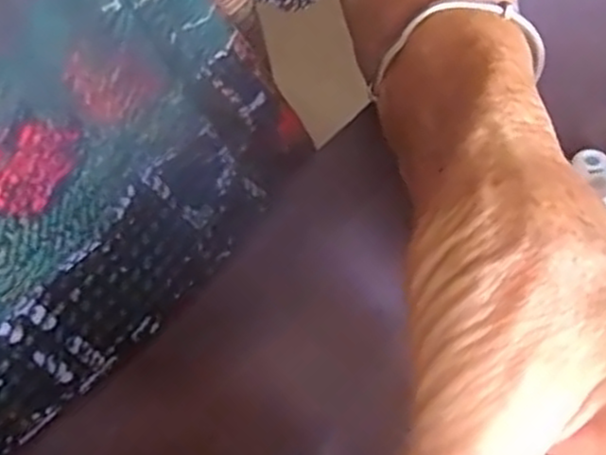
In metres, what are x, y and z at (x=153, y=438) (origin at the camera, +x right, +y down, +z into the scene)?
(-0.038, 0.058, 0.217)

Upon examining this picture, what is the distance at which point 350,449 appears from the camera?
202 mm

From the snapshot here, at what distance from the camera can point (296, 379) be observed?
21.7cm

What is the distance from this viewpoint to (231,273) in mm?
249

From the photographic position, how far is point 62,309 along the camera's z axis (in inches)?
8.55

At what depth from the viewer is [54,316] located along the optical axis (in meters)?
0.216

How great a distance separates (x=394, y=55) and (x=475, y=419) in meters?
0.134

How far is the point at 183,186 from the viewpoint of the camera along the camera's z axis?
0.238 meters

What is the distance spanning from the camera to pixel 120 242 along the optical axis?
0.222 meters

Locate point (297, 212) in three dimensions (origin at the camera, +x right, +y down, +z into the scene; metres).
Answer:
(0.000, -0.006, 0.261)

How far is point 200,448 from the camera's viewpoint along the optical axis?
212 mm

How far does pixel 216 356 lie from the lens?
227mm

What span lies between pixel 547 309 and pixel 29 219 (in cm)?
13.1

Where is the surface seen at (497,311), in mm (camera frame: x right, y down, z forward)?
(36, 15, 130)

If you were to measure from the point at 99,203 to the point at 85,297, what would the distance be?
1.04 inches

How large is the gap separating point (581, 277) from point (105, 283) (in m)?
0.139
